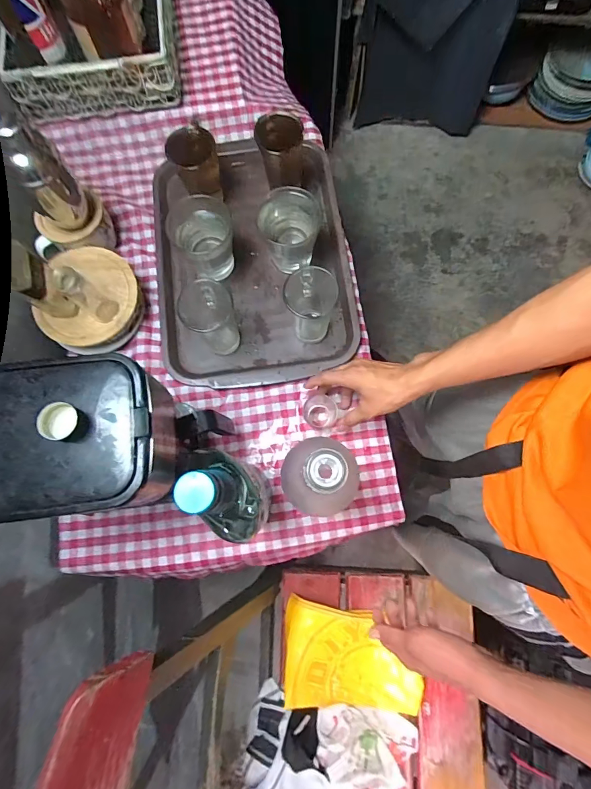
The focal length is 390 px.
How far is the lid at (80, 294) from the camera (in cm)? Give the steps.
Endpoints: (31, 303), (144, 304)
True size ≈ 16.7 cm
Apparent size = sqrt((144 - 31)^2 + (304 - 303)^2) = 113 px
Depth = focal length * true size / apparent size = 390 * 16.7 / 113 = 57.6 cm
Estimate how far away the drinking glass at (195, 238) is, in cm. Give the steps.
Endpoints: (199, 194), (199, 278)
True size ≈ 12.8 cm
Apparent size = 278 - 194 = 84 px
Depth = focal length * true size / apparent size = 390 * 12.8 / 84 = 59.4 cm
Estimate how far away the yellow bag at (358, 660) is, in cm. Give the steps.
Endpoints: (283, 679), (423, 679)
True size ≈ 25.4 cm
Apparent size = 423 - 283 = 140 px
Depth = focal length * true size / apparent size = 390 * 25.4 / 140 = 70.8 cm
